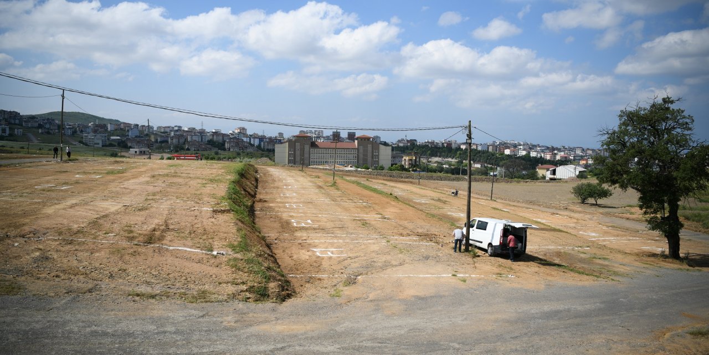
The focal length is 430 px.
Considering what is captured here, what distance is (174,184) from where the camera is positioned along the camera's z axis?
111 ft

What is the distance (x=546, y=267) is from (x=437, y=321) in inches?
452

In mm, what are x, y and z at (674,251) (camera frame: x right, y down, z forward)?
(20290, 4690, 27188)

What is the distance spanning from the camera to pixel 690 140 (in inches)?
981

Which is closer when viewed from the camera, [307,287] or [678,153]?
[307,287]

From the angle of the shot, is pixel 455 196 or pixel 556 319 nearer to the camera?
pixel 556 319

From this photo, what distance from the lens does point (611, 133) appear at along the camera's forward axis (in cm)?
2661

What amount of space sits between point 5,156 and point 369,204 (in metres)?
45.4

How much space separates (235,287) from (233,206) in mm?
13391

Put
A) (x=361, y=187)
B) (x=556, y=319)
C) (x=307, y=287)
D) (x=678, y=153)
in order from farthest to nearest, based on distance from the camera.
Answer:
(x=361, y=187) > (x=678, y=153) > (x=307, y=287) > (x=556, y=319)

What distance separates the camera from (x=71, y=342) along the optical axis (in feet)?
29.3

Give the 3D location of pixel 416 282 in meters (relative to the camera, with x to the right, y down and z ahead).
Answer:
(2.44, 4.10, 16.75)

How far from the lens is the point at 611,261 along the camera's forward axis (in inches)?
976

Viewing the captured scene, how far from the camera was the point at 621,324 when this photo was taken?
42.6ft

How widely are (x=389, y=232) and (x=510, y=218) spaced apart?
20291 mm

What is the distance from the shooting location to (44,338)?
8.98m

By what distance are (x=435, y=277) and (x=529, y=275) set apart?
4765mm

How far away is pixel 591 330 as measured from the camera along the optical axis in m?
12.3

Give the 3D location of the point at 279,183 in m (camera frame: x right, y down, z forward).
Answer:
(-9.01, 0.70, 51.81)

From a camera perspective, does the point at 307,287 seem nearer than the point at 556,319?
No

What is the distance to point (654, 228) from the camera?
26.8 m

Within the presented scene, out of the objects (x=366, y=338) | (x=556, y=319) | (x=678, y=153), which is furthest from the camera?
(x=678, y=153)

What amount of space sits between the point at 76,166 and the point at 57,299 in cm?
3723
